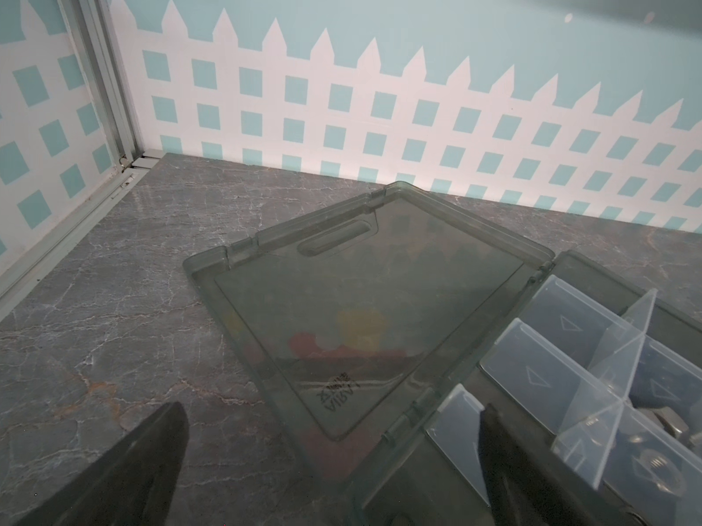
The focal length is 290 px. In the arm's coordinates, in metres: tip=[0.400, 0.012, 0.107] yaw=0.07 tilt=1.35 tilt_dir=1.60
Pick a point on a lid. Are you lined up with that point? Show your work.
Lid: at (339, 298)
Where the gripper would land, going straight down: (301, 508)
Error right in the image ~ 0.027 m
Error up in the image ~ 0.138 m
Image right, in the arm's axes = (cos(yaw), sin(yaw)) = (cos(0.07), sin(0.07)) = (0.998, 0.070)
Image up, in the arm's axes = (-sin(yaw), cos(yaw)) = (-0.070, 0.998)
Move = error right * image right + error up * image up = 0.027 * (0.998, 0.070) + 0.138 * (-0.070, 0.998) = (0.017, 0.140) m
New position = tip + move = (0.400, 0.012) + (0.017, 0.140) = (0.417, 0.152) m
Distance to move = sqrt(0.017**2 + 0.140**2) = 0.141 m
Lined up (within 0.02 m)? 0.141 >= 0.02, so no
